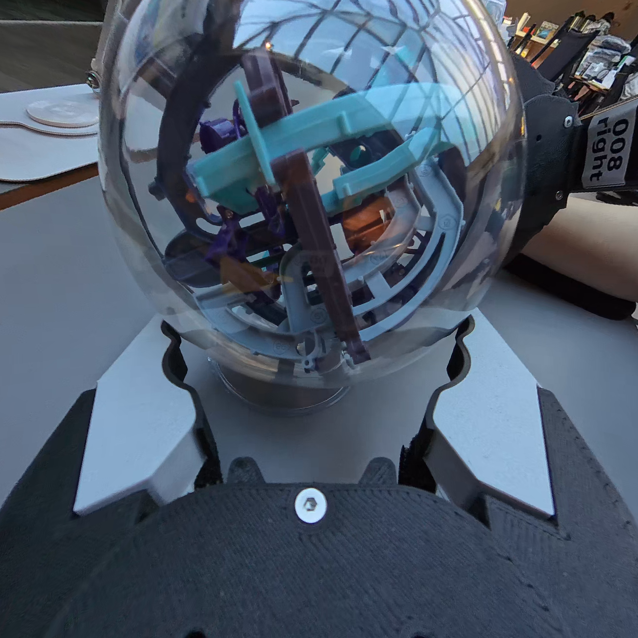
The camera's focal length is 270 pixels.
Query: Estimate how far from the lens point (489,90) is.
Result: Estimated at 0.075 metres.
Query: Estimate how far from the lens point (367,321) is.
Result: Estimated at 0.090 metres.
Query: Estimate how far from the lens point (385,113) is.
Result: Estimated at 0.067 metres.
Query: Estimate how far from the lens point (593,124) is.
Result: Estimated at 0.155 metres.
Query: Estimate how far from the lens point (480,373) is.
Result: Estimated at 0.083 metres.
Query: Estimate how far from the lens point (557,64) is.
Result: Estimated at 1.299 metres.
